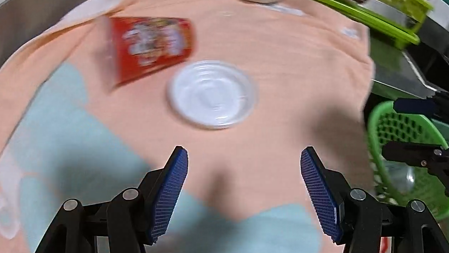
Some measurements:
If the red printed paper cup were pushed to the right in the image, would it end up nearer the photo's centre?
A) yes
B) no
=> A
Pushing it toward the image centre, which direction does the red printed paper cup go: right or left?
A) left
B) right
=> B
